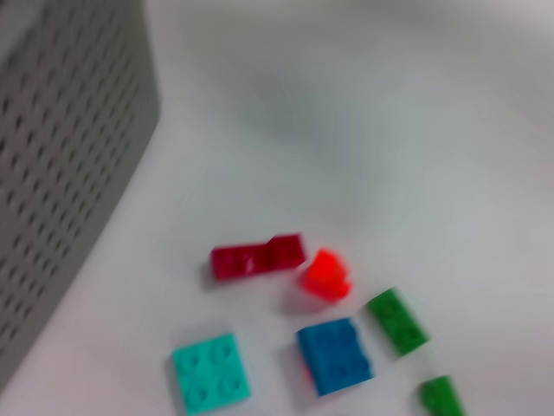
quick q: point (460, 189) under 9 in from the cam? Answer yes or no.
No

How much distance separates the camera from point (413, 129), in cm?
Around 31.9 cm

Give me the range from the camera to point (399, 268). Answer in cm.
Around 28.5 cm

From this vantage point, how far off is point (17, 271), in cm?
Around 20.6 cm

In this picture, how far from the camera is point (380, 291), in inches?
Around 11.0 in

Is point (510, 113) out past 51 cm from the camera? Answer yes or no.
No

